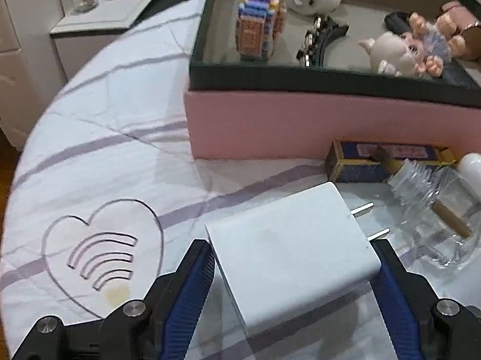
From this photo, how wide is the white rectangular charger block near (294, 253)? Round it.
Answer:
2in
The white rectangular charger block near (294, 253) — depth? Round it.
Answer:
4in
